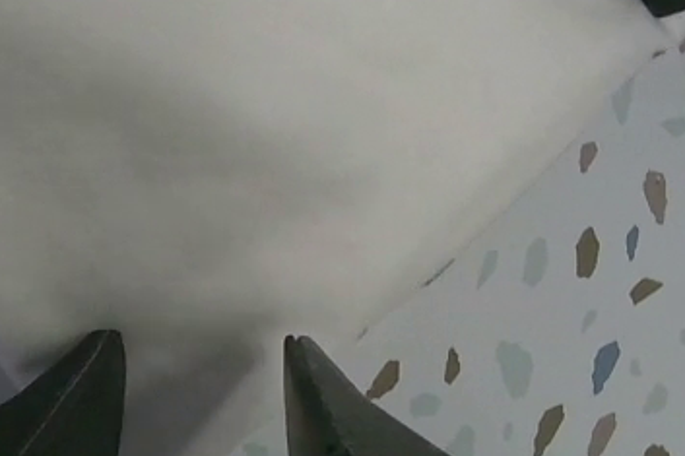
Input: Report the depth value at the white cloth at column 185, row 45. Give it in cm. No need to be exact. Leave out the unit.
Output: 15
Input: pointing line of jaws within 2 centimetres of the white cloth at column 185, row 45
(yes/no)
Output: No
